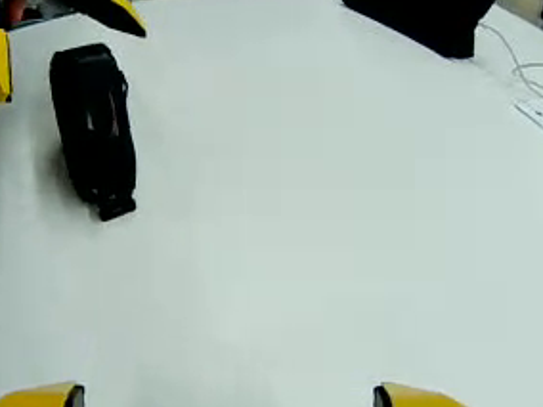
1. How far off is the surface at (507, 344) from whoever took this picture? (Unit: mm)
The surface at (507, 344) sits about 205 mm away.
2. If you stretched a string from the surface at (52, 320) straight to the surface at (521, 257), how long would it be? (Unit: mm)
Around 307 mm, point to point.
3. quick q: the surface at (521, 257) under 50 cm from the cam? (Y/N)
Y.
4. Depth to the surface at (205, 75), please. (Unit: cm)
38.0 cm or so.
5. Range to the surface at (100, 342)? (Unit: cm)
17.9 cm.
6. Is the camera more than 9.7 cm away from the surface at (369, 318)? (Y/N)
Y.
